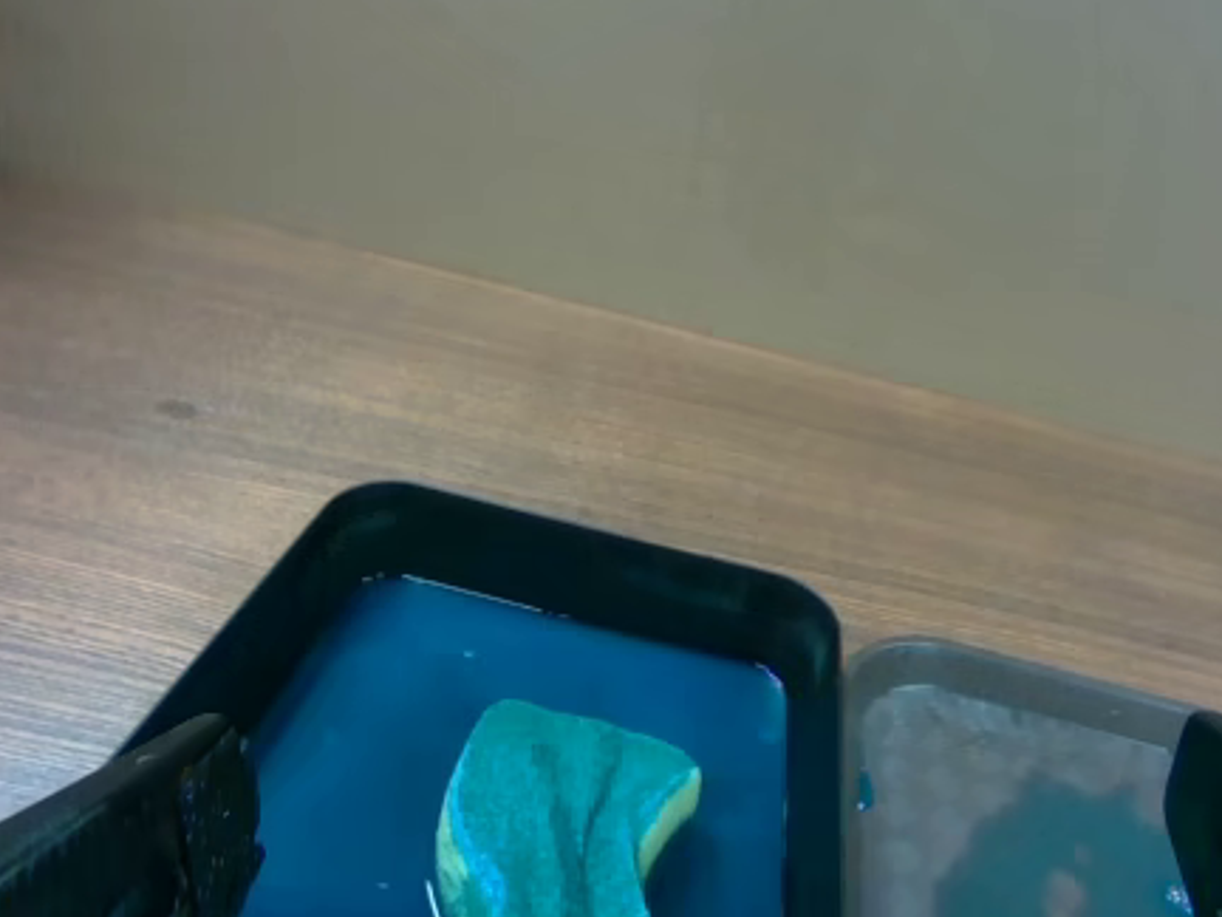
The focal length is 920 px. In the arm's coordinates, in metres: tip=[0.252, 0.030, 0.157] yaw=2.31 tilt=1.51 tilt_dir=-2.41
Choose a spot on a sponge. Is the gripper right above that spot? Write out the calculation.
Sponge: pixel (572, 802)
Where the gripper would land: below the image
Offset right in the image ≈ -0.008 m
Offset up in the image ≈ 0.104 m
Image right, in the arm's axes = (cos(yaw), sin(yaw)) = (cos(2.31), sin(2.31)) = (-0.674, 0.739)
Image up, in the arm's axes = (-sin(yaw), cos(yaw)) = (-0.739, -0.674)
Move = offset right × image right + offset up × image up = -0.008 × (-0.674, 0.739) + 0.104 × (-0.739, -0.674) = (-0.071, -0.076) m
Goal = tip + move = (0.252, 0.030) + (-0.071, -0.076) = (0.181, -0.046) m
Length of the move = √((-0.071)² + (-0.076)²) = 0.104 m
Lined up (within 0.02 m)? 0.104 ≥ 0.02, so no
